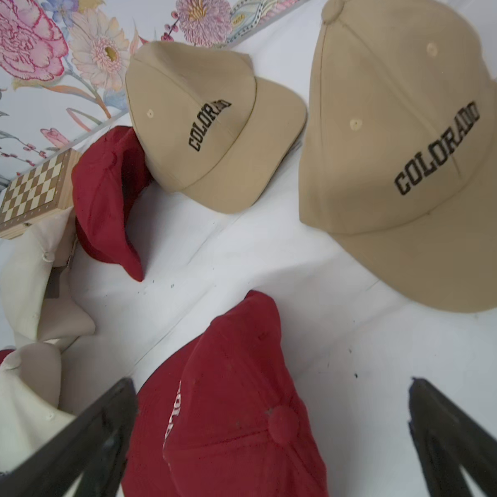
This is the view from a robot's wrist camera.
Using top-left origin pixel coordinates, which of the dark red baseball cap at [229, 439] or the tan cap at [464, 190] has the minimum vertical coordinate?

the tan cap

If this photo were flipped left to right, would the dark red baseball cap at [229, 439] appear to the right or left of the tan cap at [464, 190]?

right

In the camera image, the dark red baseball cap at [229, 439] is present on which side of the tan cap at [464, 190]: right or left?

left

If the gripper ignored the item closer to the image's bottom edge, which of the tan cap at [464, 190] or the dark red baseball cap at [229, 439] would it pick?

the tan cap

